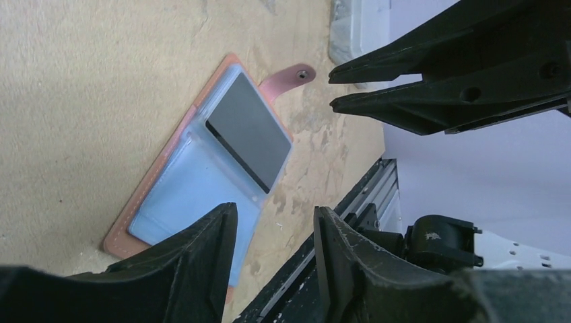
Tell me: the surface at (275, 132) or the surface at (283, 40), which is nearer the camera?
surface at (275, 132)

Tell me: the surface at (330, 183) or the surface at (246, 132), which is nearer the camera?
surface at (246, 132)

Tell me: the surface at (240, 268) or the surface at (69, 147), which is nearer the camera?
surface at (69, 147)

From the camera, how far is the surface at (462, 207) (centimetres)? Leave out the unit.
62

